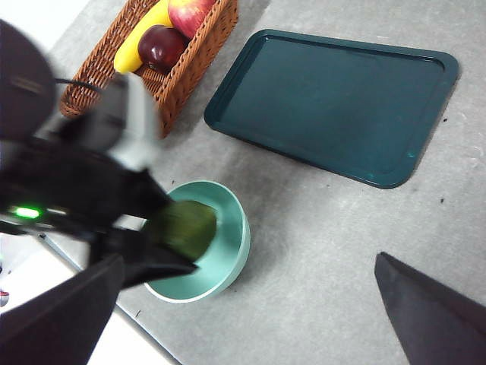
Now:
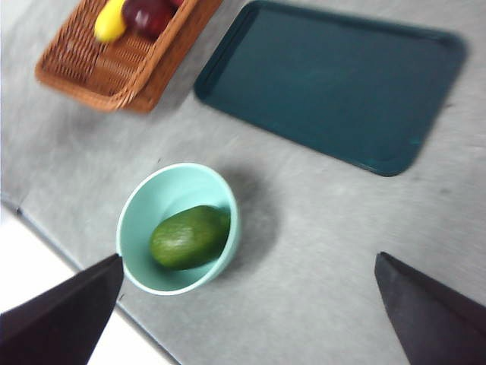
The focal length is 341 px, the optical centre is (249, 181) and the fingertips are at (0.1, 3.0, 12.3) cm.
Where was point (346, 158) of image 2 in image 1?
[347, 173]
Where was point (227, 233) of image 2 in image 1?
[237, 246]
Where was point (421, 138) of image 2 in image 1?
[417, 152]
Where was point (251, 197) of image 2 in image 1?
[259, 214]
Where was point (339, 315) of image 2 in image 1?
[345, 322]
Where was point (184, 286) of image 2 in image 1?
[196, 295]
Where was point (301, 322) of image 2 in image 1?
[308, 331]
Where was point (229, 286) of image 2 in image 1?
[240, 299]
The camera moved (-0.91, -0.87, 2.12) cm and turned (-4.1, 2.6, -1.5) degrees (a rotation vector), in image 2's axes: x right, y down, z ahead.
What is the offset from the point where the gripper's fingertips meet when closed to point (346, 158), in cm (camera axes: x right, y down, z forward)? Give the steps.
Match in image 1: (347, 173)
Lens distortion: small
Without the rotation = (347, 173) rotated by (4.1, -2.6, 1.5) degrees = (331, 151)
Shift in x = 331 − 346 = -15 px
Pixels from centre = 331 − 249 = 82 px
Depth = (focal length × move right − pixels from centre × move ahead) ÷ shift = (341 × (-0.91) − 82 × 2.12) ÷ (-15) = (-310.31 − 173.84) ÷ (-15) = -484.15 ÷ (-15) = 32.3 cm
Right of the camera = (x − centre x) × depth ÷ focal length = (346 − 249) × 32.3 ÷ 341 = 9.2 cm
Down from the camera = (y − centre y) × depth ÷ focal length = (158 − 181) × 32.3 ÷ 341 = -2.2 cm
From the fingertips = (right, down, depth) − fingertips = (9.2, -2.2, 32.3) − (0.1, 3.0, 12.3) = (9.1, -5.2, 20.0) cm
Is that point where the fingertips would close? no
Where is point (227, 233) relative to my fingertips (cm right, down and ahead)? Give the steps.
Match in image 1: (237, 246)
Lens distortion: small, but the point shifts too little to triangulate reliably
Estimated depth ≈ 32.0 cm
Right of the camera = (x − centre x) × depth ÷ focal length = (227 − 249) × 32.0 ÷ 341 = -2.1 cm
Down from the camera = (y − centre y) × depth ÷ focal length = (233 − 181) × 32.0 ÷ 341 = 4.9 cm
From the fingertips = (right, down, depth) − fingertips = (-2.1, 4.9, 32.0) − (0.1, 3.0, 12.3) = (-2.2, 1.9, 19.7) cm
Is that point where the fingertips would close? no
